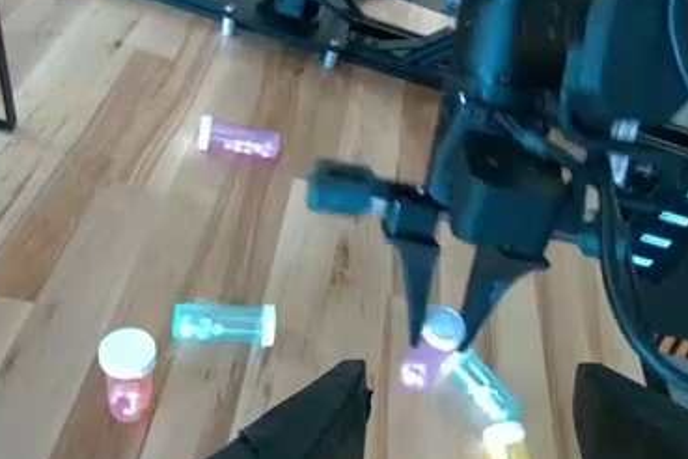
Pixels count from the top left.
### What horizontal-and-vertical displacement aligns the gripper with the yellow bottle at (504, 433)? Answer in a sentence.
To center the yellow bottle at (504, 433) on the tool axis, the gripper moves 1.6 inches to the right and 7.1 inches down.

### For the pink bottle at (127, 353), what's the left/right correction for the gripper? Answer in a sentence.
Taken left-right from the claw, the pink bottle at (127, 353) is located 6.4 inches to the left.

